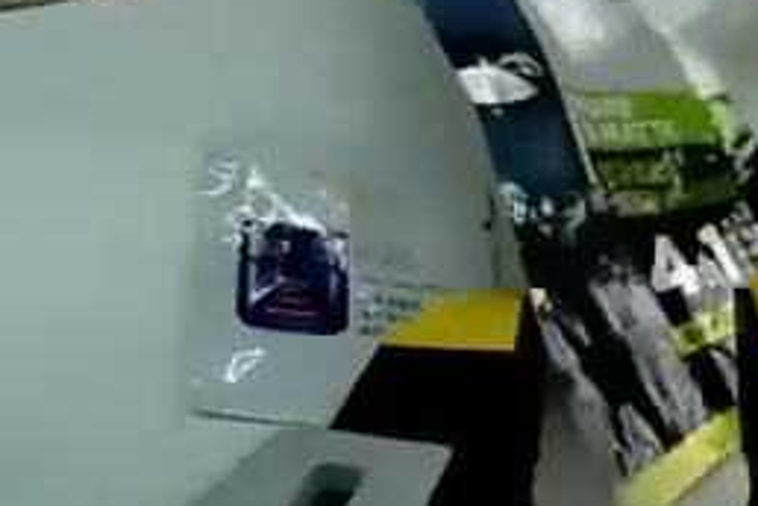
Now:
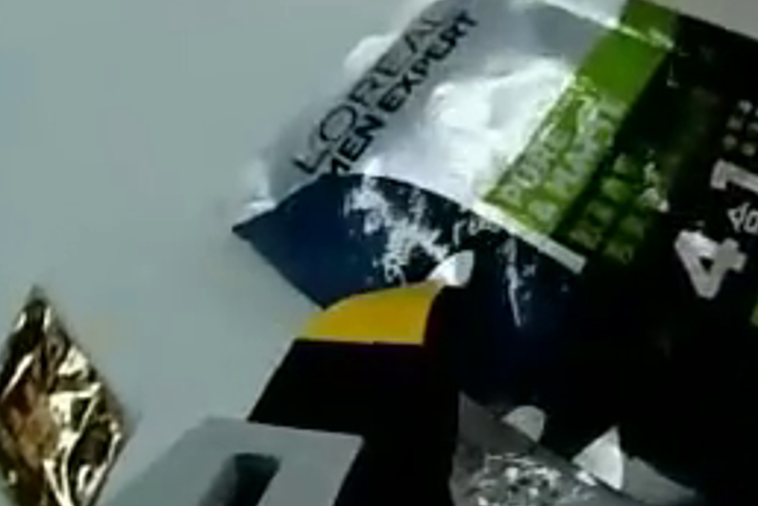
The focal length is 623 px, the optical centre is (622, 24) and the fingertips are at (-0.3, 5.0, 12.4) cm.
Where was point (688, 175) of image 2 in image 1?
[688, 213]
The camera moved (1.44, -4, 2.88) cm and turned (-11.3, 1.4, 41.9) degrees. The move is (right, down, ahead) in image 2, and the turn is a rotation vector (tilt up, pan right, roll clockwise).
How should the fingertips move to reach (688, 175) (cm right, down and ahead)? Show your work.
Same point in image 1: (688, 213)
Lens distortion: small
With the camera's turn undone = (688, 213) rotated by (11.3, -1.4, -41.9) degrees = (736, 12)
Disparity in y = 12 − 175 = -163 px
Pixels from centre = 12 − 24 = -12 px
Depth = (focal length × move down − pixels from centre × move ahead) / disparity = (623 × (-4) − (-12) × 2.88) / (-163) = (-2492 − (-34.56)) / (-163) = -2457.44 / (-163) = 15.1 cm
Right of the camera = (x − centre x) × depth / focal length = (688 − 622) × 15.1 / 623 = 1.6 cm
Down from the camera = (y − centre y) × depth / focal length = (175 − 24) × 15.1 / 623 = 3.7 cm
From the fingertips = (right, down, depth) − fingertips = (1.6, 3.7, 15.1) − (-0.3, 5.0, 12.4) = (1.9, -1.3, 2.7) cm
Between the fingers? no
